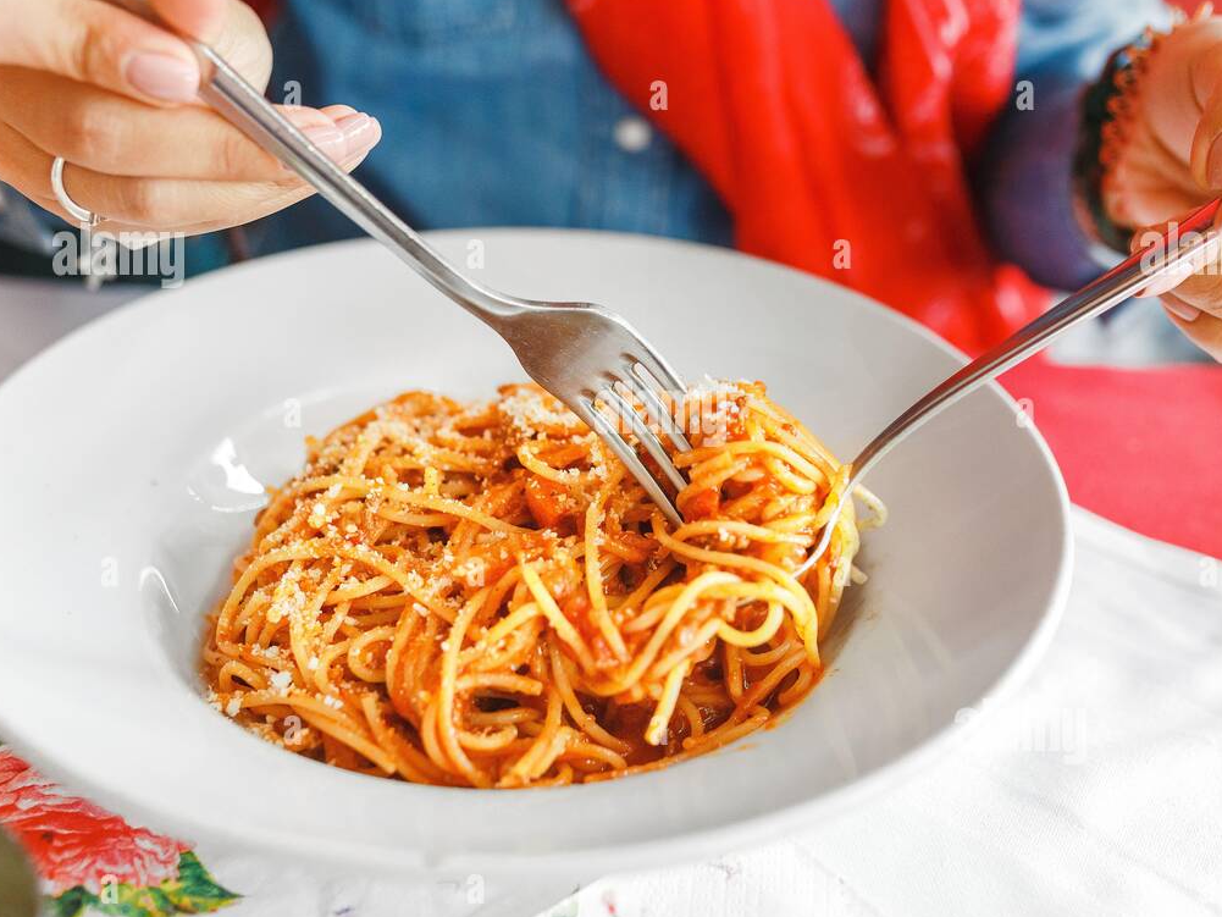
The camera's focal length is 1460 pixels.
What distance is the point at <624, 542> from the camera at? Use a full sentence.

In this image, the depth of the point at <624, 542> is roughly 13 inches.

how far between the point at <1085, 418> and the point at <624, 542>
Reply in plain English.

Straight-line distance, the point at <1085, 418> to the point at <624, 542>: 7 inches.

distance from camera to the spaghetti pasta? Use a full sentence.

From the viewpoint of this photo, the spaghetti pasta is 12 inches away.

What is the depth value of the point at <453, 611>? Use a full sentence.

Along the camera's viewing axis, the point at <453, 611> is 13 inches out.

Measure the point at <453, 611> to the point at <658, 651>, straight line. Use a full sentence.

The distance separating the point at <453, 611> and the point at <658, 651> is roughly 2 inches.

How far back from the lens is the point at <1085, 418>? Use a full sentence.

The point at <1085, 418> has a depth from the camera of 17 inches.

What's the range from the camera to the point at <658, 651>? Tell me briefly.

The scene depth at the point at <658, 651> is 12 inches.

